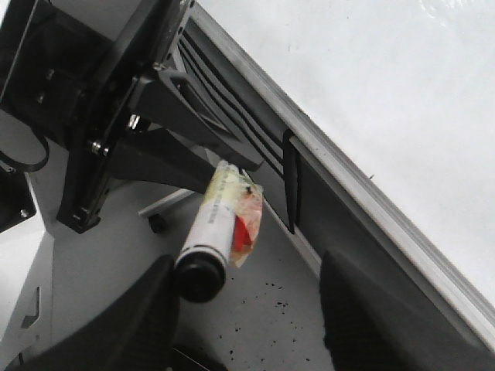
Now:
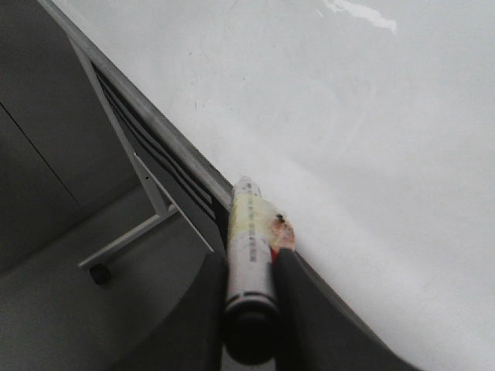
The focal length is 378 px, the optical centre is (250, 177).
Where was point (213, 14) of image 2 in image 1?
out of view
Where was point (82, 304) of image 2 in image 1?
[140, 249]
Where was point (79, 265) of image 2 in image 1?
[139, 213]
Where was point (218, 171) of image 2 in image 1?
[307, 115]
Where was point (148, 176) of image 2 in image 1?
hidden
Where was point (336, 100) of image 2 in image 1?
[456, 38]
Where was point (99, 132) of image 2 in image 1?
hidden
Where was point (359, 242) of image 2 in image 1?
[464, 189]
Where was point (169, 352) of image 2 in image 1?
on the gripper
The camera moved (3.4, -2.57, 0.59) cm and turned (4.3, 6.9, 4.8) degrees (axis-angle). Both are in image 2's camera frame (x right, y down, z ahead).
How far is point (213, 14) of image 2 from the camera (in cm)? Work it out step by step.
Same point in image 1: out of view, so can't triangulate
Depth by eye ≈ 31.6 cm
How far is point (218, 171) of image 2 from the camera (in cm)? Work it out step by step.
Same point in image 1: (307, 115)
Lens distortion: small
Corrected for the turn = (307, 115) rotated by (-4.3, -6.9, -4.8) degrees = (257, 142)
Shift in x = 257 − 218 = 39 px
Pixels from centre = 257 − 250 = 7 px
Depth = (focal length × move right − pixels from centre × move ahead) / shift = (378 × 3.4 − 7 × 0.59) / 39 = (1285.2 − 4.13) / 39 = 1281.07 / 39 = 32.8 cm
